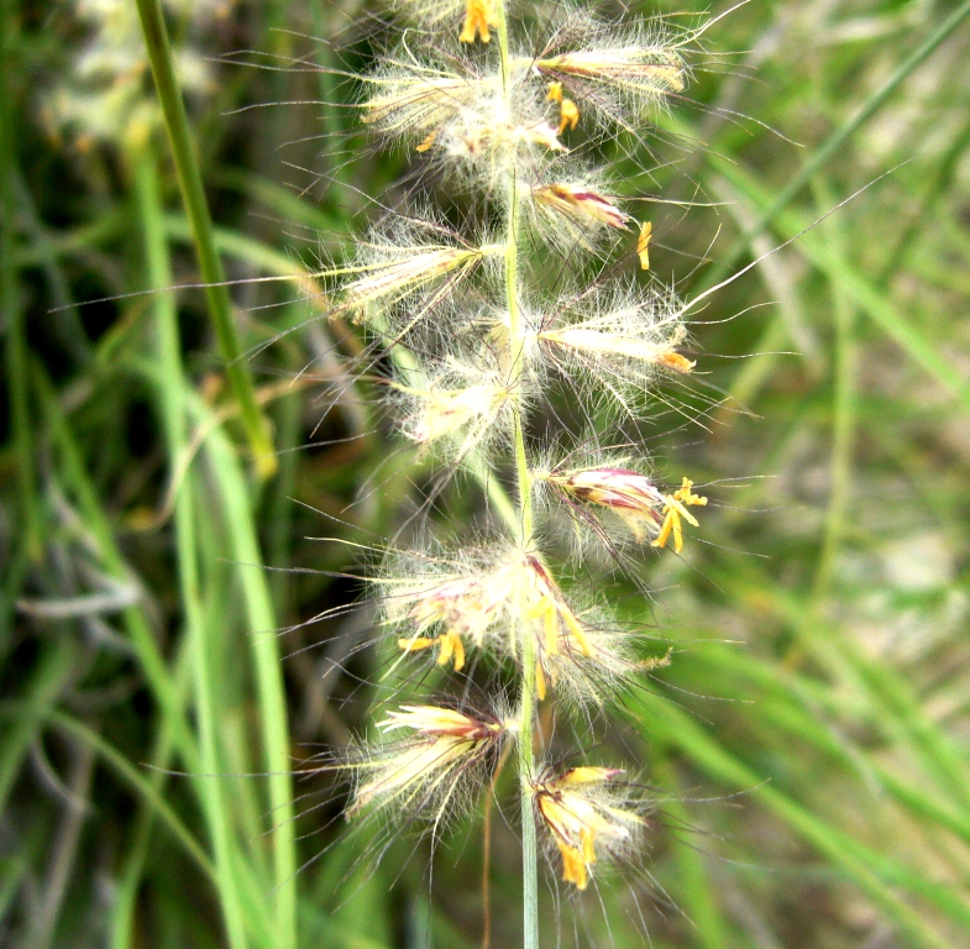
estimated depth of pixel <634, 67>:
6cm
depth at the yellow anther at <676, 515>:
5cm
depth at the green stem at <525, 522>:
5cm
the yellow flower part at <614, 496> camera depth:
5cm
